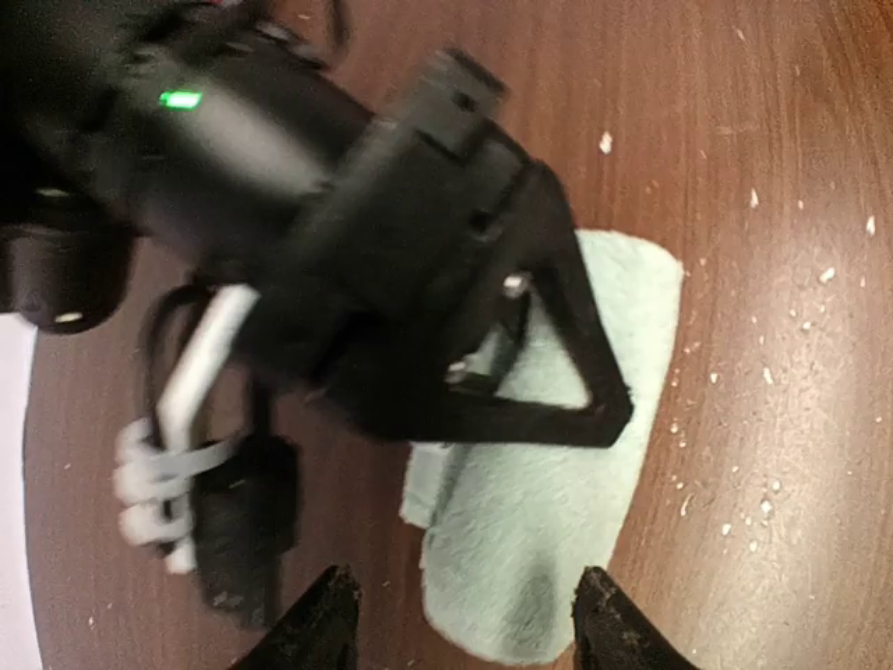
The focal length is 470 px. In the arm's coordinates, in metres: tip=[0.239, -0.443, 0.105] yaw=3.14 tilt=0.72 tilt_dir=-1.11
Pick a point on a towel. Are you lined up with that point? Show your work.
Towel: at (516, 517)
Going straight down, the gripper lands at: (508, 557)
Offset right in the image: about 0.002 m
Offset up in the image: about 0.012 m
Image right, in the arm's axes = (cos(yaw), sin(yaw)) = (cos(3.14), sin(3.14)) = (-1.000, 0.002)
Image up, in the arm's axes = (-sin(yaw), cos(yaw)) = (-0.002, -1.000)
Move = offset right * image right + offset up * image up = 0.002 * (-1.000, 0.002) + 0.012 * (-0.002, -1.000) = (-0.002, -0.012) m
Target = tip + move = (0.239, -0.443) + (-0.002, -0.012) = (0.237, -0.455) m
Distance to move = sqrt((-0.002)^2 + (-0.012)^2) = 0.012 m
Lined up (within 0.02 m)? 0.012 < 0.02, so yes
